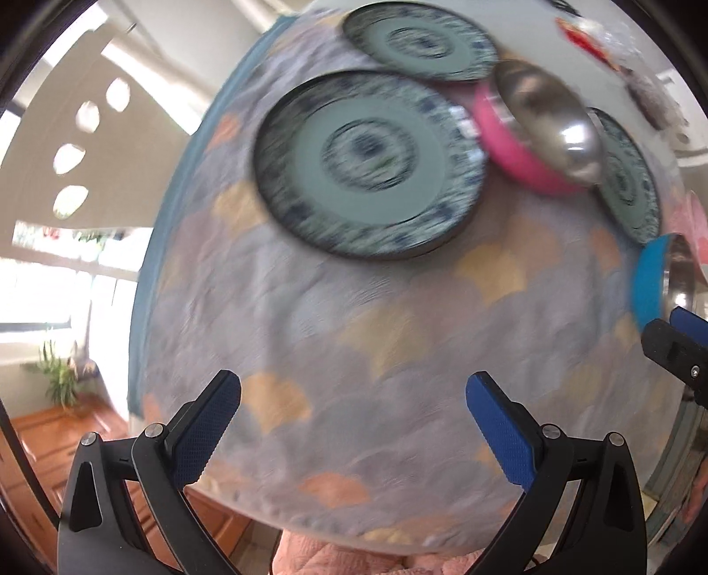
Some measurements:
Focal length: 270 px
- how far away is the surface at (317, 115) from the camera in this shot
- Its depth is about 17.1 centimetres.
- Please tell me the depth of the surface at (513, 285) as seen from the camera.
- Maybe 16.4 centimetres.
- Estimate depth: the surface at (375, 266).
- 16.7 centimetres from the camera.
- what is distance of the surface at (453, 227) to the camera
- Maybe 15.5 centimetres.
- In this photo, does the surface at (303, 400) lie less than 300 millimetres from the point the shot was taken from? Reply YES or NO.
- YES
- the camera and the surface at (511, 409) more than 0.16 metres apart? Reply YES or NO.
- NO
